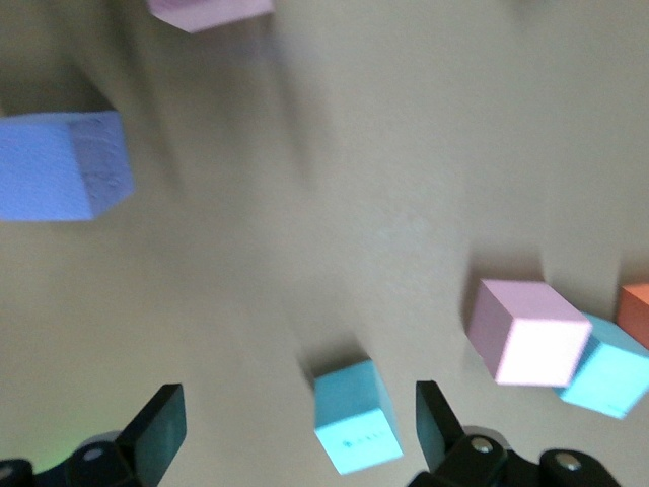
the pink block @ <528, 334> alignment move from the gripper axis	right by 16 cm and down by 2 cm
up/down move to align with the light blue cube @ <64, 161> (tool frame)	up by 10 cm
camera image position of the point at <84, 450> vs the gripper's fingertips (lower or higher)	lower
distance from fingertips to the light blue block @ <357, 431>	19 cm
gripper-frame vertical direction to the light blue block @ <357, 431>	down
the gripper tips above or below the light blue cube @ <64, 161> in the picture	below
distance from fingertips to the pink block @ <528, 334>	20 cm
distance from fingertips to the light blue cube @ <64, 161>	20 cm
